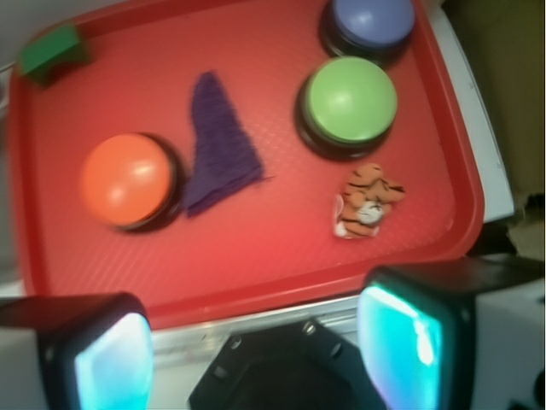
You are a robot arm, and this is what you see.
camera depth of pixel x=243, y=64 (centimeters)	29.6
real distance the tiger seen at x=369, y=200 to pixel x=243, y=64 (centimeters)	19.2
measured depth of the tiger seen at x=369, y=200 (centimeters)	26.4
pixel x=277, y=65 depth from viewpoint (centimeters)	29.6
distance from camera to pixel x=361, y=184 (centimeters)	26.4
